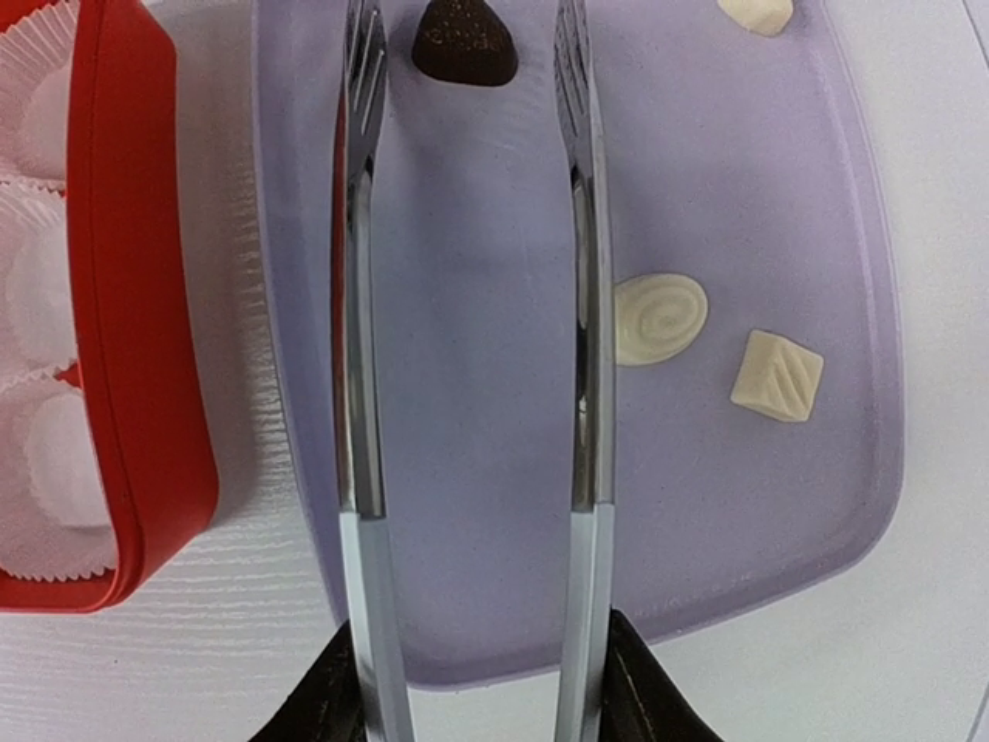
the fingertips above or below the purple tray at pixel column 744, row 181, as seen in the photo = below
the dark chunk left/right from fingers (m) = 0.003 left
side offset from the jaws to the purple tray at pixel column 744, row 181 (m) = 0.094 right
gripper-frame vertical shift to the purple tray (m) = 0.075 up
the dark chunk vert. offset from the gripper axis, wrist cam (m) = 0.114 up
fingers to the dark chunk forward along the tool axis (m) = 0.106
